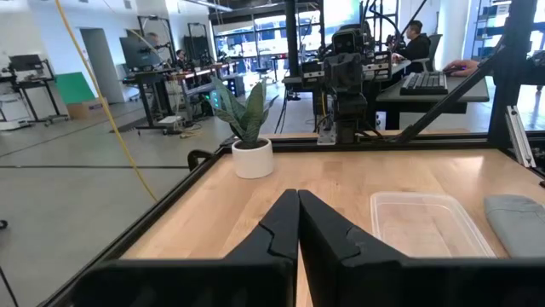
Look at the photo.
For alignment with the container at pixel (422, 223), the direction of travel is right.
For the fingers to point right at the container at pixel (422, 223), the wrist-cam view says move down.
Along where the gripper points, the separation between its tips and the container at pixel (422, 223) is 26.7 cm.
